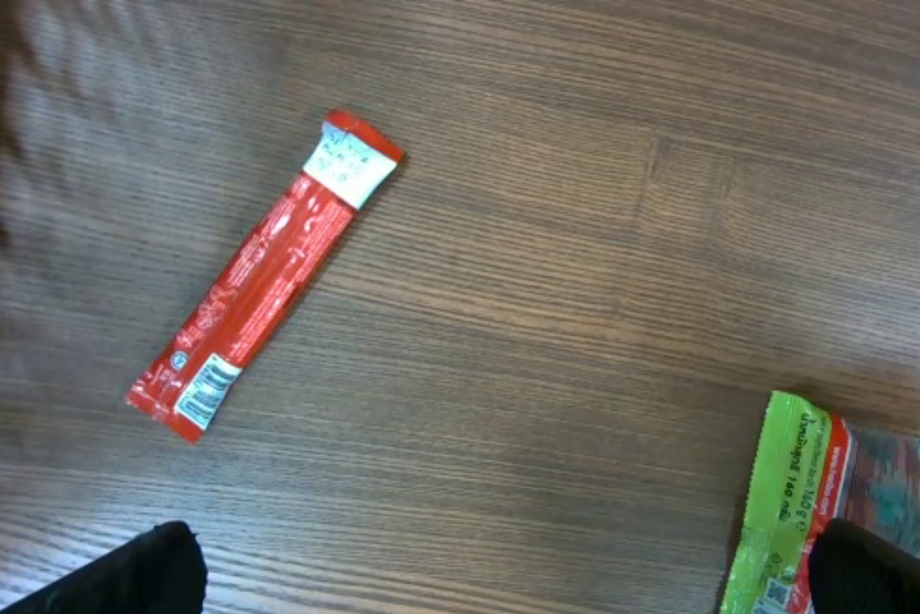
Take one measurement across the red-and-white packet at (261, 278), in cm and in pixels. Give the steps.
Actual size ≈ 15.3 cm
Endpoints: (158, 422), (371, 126)
Size in the image = √((371 − 158)² + (422 − 126)²) = 365 px
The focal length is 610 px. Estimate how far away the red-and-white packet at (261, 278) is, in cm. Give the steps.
Depth = focal length × actual size / size in the image = 610 × 15.3 / 365 = 25.6 cm
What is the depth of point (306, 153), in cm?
25.5
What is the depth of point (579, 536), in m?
0.29
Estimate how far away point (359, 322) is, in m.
0.27
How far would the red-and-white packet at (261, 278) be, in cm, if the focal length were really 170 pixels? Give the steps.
Depth = focal length × actual size / size in the image = 170 × 15.3 / 365 = 7.1 cm
